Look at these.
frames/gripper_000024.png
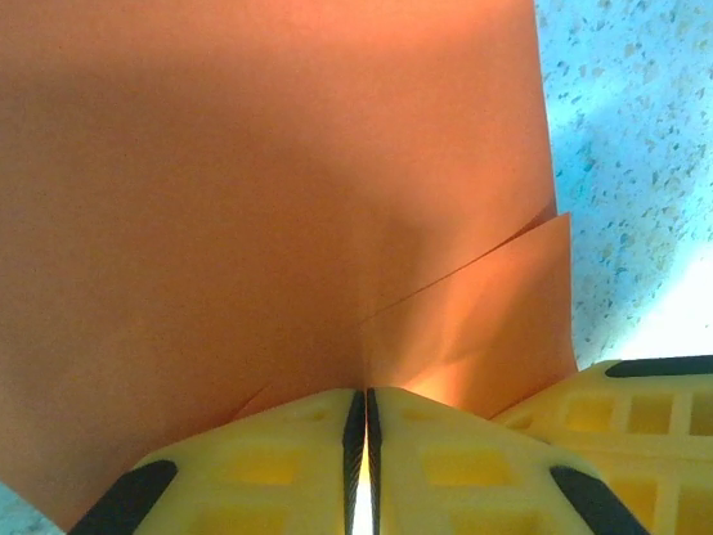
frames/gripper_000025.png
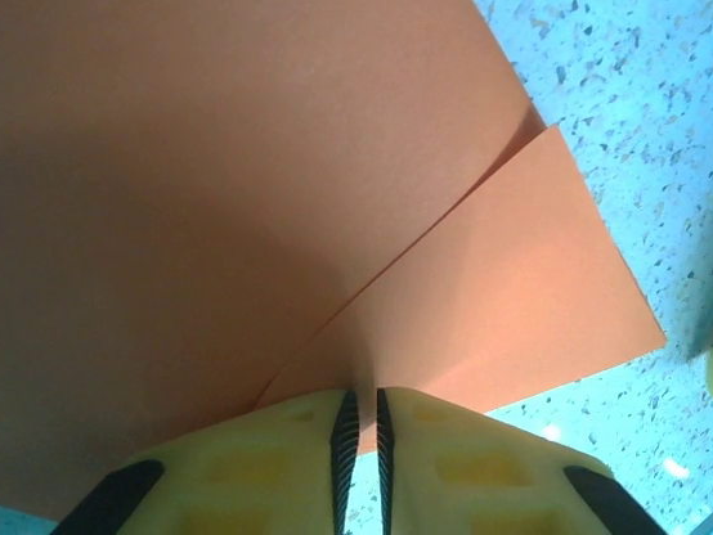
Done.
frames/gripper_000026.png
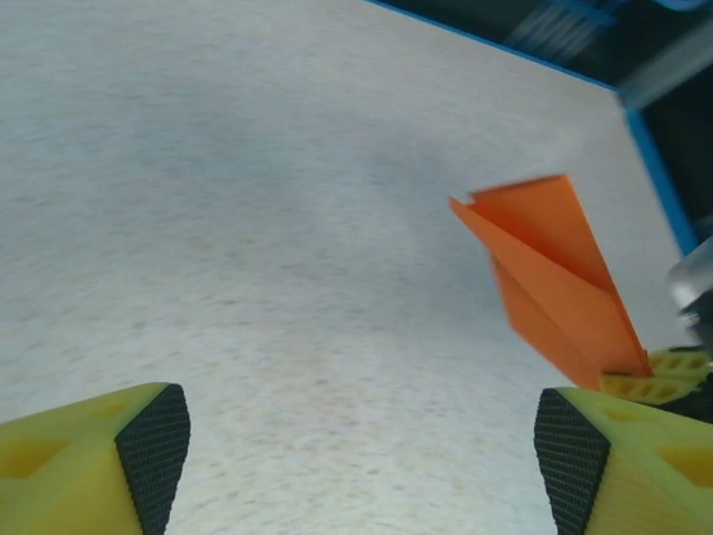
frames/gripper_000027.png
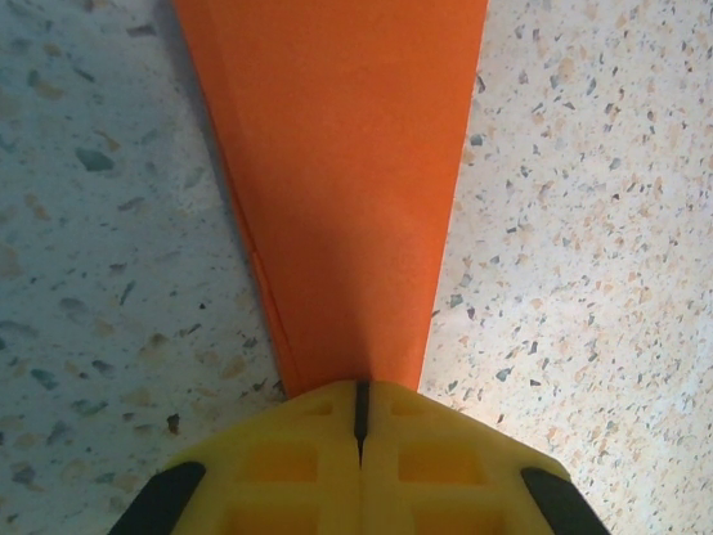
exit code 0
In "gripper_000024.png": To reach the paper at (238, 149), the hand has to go left.
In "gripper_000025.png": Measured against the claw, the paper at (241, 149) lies left.
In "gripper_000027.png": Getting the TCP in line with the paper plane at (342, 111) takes 0.3 cm to the left and 5.4 cm up.
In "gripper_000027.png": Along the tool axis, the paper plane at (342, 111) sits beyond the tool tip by 0.8 cm.
